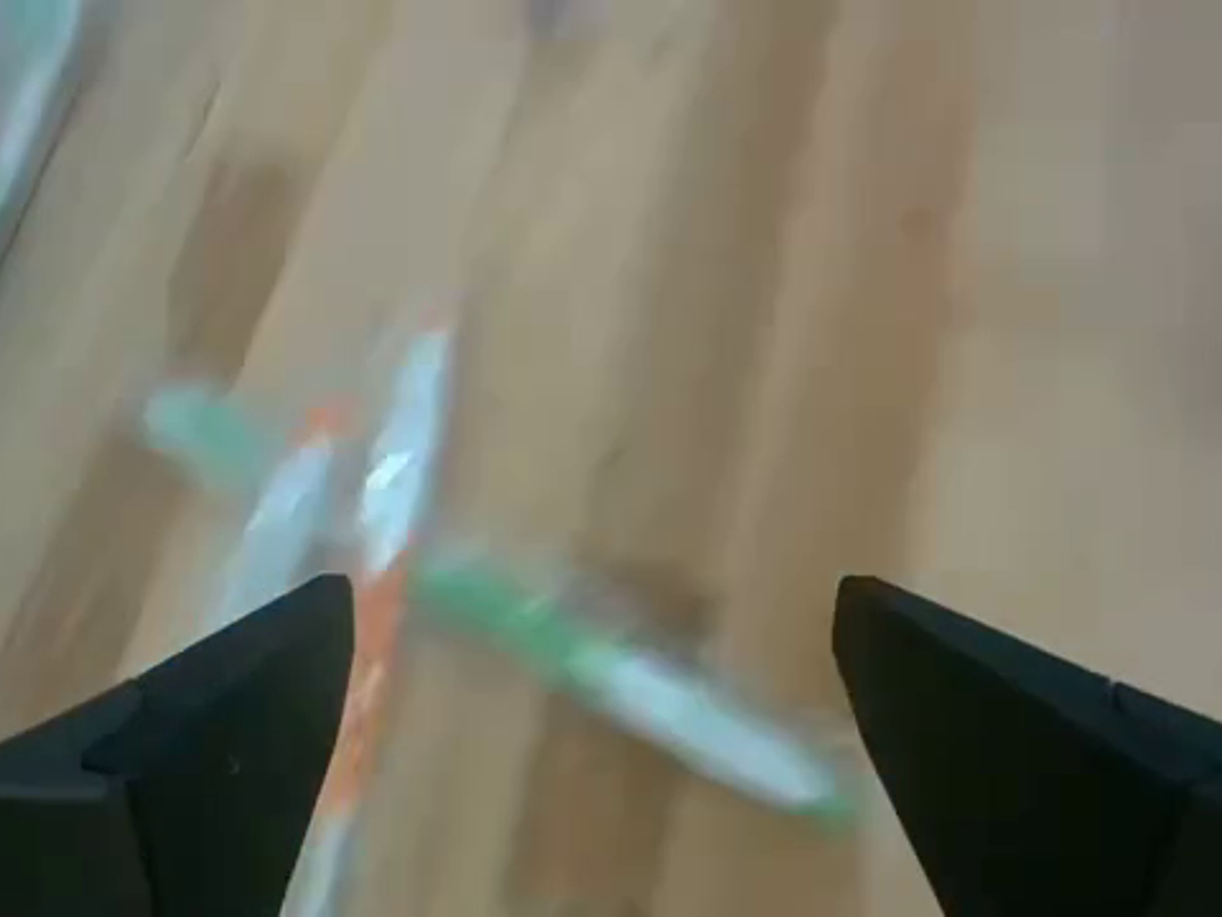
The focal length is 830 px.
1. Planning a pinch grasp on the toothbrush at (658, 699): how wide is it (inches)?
0.7 inches
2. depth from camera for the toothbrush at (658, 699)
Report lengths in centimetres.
19.2 centimetres
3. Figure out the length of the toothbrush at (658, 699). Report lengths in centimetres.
11.4 centimetres
